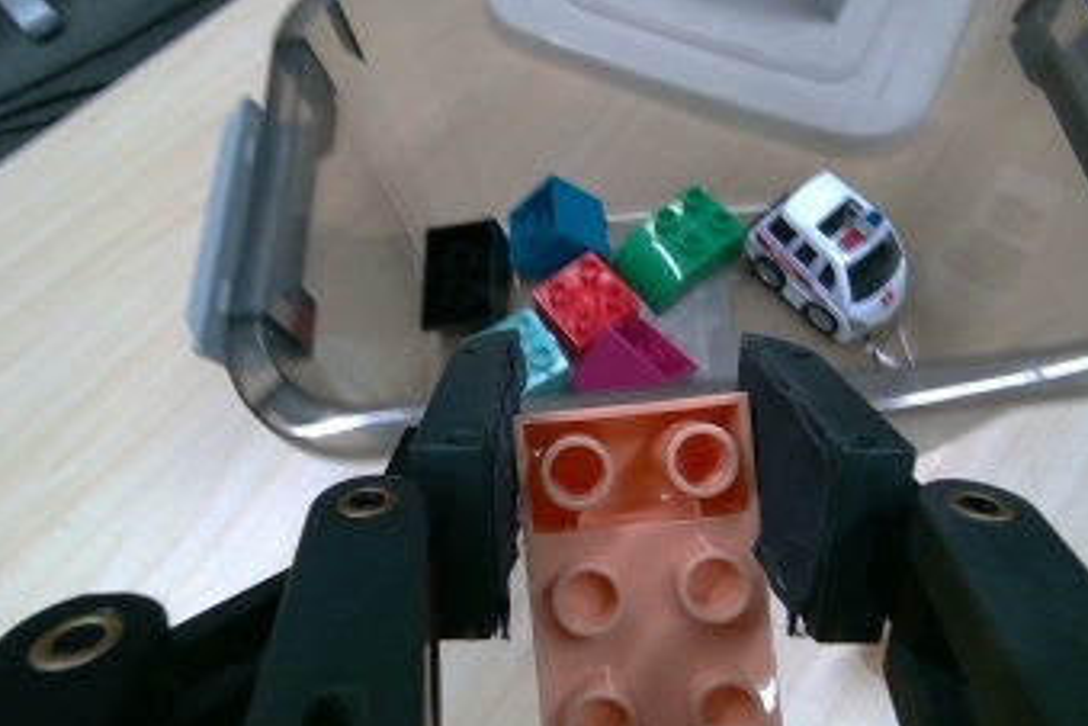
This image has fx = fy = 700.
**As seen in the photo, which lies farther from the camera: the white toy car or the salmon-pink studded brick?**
The white toy car

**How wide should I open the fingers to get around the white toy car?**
64 mm

